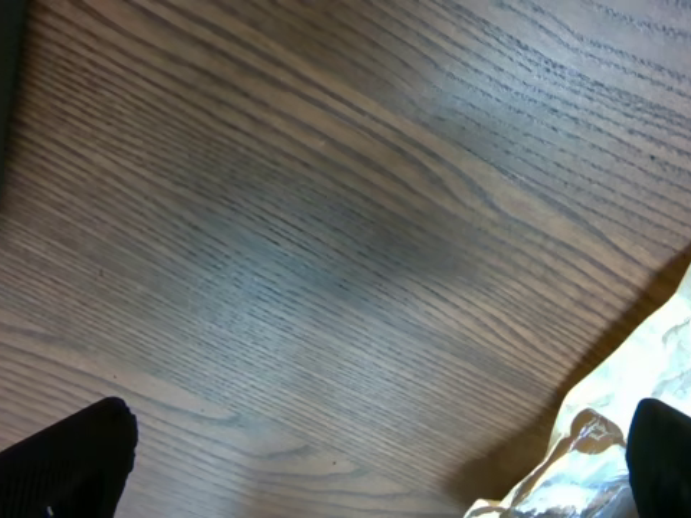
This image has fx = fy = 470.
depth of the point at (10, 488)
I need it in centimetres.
Depth: 6.5 centimetres.
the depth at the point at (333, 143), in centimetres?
Its depth is about 17.8 centimetres.
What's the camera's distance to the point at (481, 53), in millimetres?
Approximately 161 millimetres.
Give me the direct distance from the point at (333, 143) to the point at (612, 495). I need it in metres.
Roughly 0.207 metres.
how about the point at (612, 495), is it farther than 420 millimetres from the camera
nope
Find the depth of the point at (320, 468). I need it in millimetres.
It's about 244 millimetres away.
